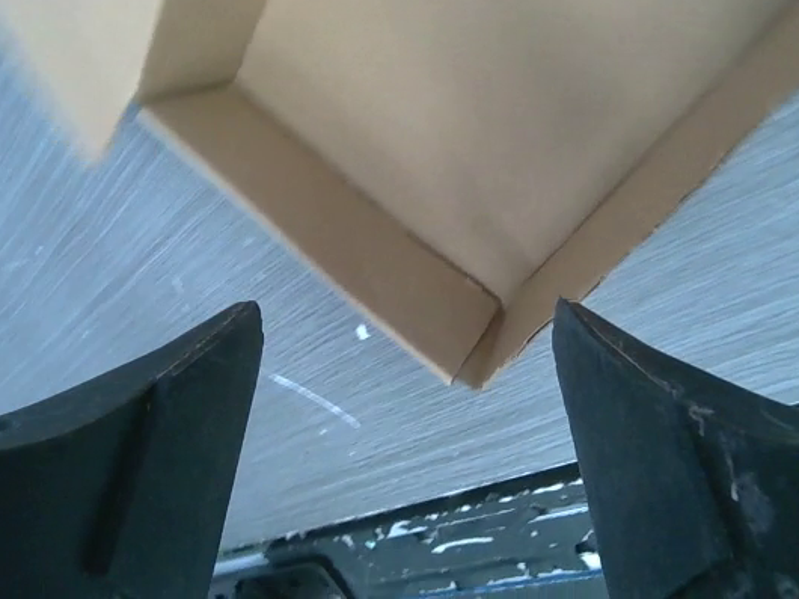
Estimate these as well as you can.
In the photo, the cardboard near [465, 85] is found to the right of the gripper.
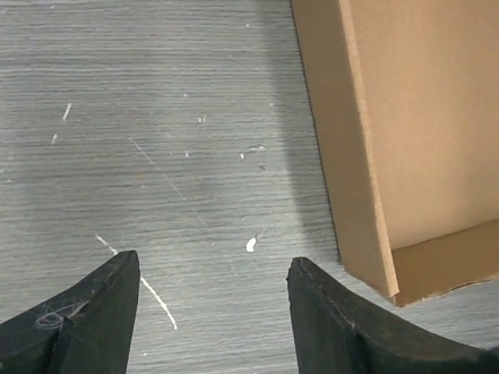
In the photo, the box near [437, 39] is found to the right of the gripper.
